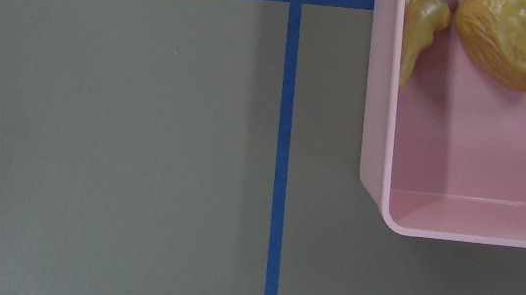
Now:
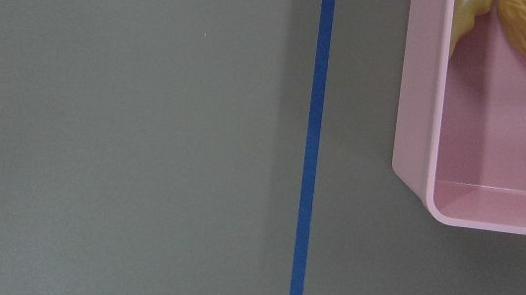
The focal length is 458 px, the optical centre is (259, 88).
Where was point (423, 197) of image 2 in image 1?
[380, 207]
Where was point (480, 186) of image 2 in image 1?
[445, 195]
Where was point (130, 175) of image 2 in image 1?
[105, 192]
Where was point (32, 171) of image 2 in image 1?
[9, 190]
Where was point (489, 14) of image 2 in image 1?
[448, 29]
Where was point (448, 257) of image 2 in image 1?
[415, 264]
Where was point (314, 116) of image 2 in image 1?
[283, 130]
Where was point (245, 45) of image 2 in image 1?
[215, 63]
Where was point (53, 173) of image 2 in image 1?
[30, 192]
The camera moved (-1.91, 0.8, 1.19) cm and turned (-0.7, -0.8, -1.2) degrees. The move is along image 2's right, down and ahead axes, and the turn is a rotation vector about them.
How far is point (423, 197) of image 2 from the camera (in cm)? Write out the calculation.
In image 1: (380, 207)
Lens distortion: small
Without the rotation = (380, 207) rotated by (0.7, 0.8, 1.2) degrees = (384, 204)
Disparity in x = 384 − 423 = -39 px
Pixels from centre = 384 − 259 = 125 px
Depth = (focal length × move right − pixels from centre × move ahead) ÷ disparity = (458 × (-1.91) − 125 × 1.19) ÷ (-39) = (-874.78 − 148.75) ÷ (-39) = -1023.53 ÷ (-39) = 26.2 cm
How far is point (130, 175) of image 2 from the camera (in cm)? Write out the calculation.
In image 1: (105, 192)
Lens distortion: small
Without the rotation = (105, 192) rotated by (0.7, 0.8, 1.2) degrees = (110, 183)
Disparity in x = 110 − 130 = -20 px
Pixels from centre = 110 − 259 = -149 px
Depth = (focal length × move right − pixels from centre × move ahead) ÷ disparity = (458 × (-1.91) − (-149) × 1.19) ÷ (-20) = (-874.78 − (-177.31)) ÷ (-20) = -697.47 ÷ (-20) = 34.9 cm
